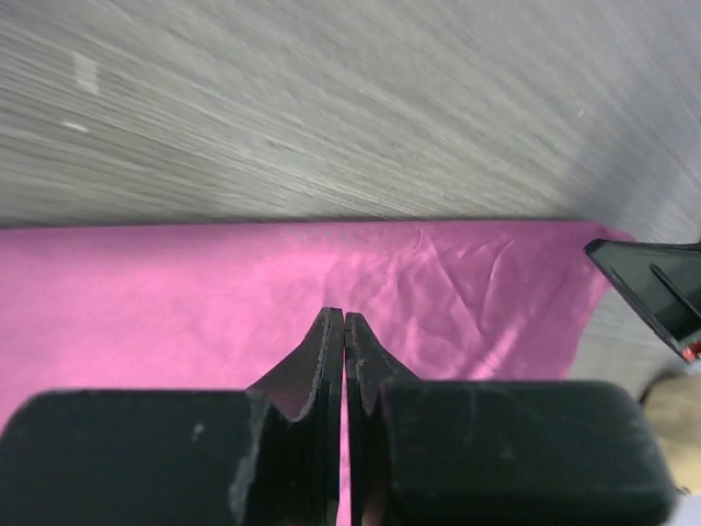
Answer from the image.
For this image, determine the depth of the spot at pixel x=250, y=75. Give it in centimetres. 17.3
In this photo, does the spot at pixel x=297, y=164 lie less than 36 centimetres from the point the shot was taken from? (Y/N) Y
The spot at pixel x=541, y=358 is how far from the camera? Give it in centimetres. 38.6
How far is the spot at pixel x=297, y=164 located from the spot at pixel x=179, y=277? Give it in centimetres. 7.3
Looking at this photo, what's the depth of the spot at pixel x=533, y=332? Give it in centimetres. 36.4
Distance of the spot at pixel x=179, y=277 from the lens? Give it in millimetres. 186
